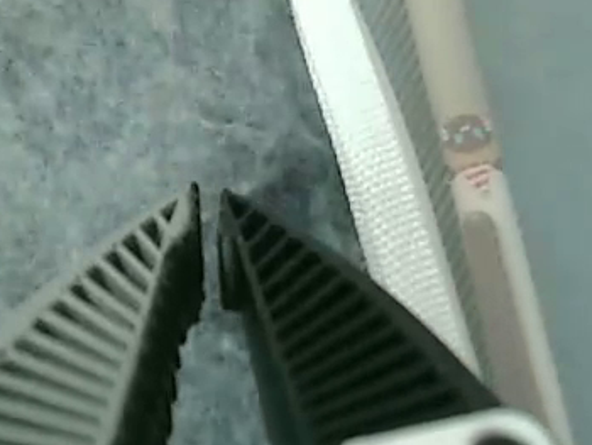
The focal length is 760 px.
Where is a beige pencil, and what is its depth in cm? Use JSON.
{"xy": [516, 344], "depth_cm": 14.1}
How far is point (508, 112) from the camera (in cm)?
15.1
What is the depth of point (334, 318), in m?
0.103
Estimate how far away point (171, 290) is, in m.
0.114
